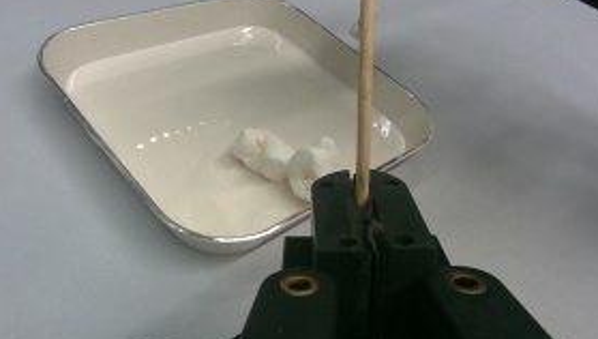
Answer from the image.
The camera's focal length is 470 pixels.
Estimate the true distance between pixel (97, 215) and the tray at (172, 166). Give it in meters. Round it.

0.04 m

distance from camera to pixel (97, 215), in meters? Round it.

0.18 m

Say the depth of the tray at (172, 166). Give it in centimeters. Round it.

21 cm

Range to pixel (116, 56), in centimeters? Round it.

25 cm

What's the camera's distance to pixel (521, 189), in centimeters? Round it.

24 cm

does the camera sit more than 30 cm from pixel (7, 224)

no

